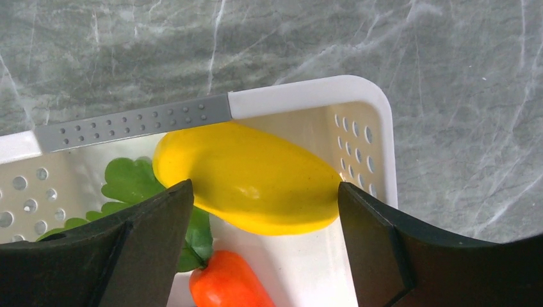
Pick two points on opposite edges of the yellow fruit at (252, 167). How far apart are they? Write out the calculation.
Real span: about 5.2 cm
Edges: (228, 222), (268, 133)
Span in pixels = sqrt((268 - 228)^2 + (222 - 133)^2) = 98 px
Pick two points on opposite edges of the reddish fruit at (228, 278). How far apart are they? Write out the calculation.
Real span: about 4.7 cm
Edges: (189, 278), (257, 278)
Span in pixels = 257 - 189 = 68 px
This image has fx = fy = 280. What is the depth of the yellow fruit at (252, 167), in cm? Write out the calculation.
Depth = focal length * real span / span in pixels = 280 * 5.2 / 98 = 14.9 cm
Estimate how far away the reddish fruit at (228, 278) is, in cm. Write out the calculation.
Depth = focal length * real span / span in pixels = 280 * 4.7 / 68 = 19.4 cm
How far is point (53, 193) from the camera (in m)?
0.181
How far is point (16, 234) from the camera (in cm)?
15.4
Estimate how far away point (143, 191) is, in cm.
19.1
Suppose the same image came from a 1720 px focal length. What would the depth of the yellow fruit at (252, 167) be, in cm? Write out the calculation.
Depth = focal length * real span / span in pixels = 1720 * 5.2 / 98 = 91.3 cm
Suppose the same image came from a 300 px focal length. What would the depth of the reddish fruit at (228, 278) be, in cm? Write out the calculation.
Depth = focal length * real span / span in pixels = 300 * 4.7 / 68 = 20.7 cm
